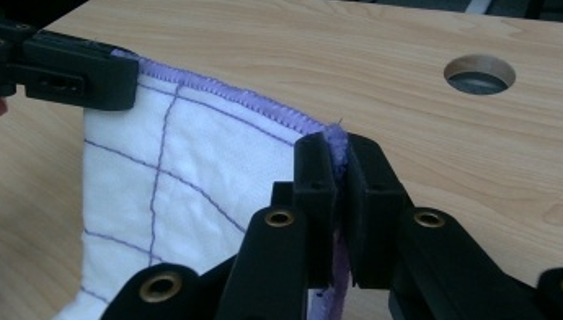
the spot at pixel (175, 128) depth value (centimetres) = 14.5
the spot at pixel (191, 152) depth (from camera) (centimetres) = 14.0
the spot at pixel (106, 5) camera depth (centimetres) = 51.8
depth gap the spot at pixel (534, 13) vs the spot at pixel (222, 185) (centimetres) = 68.0
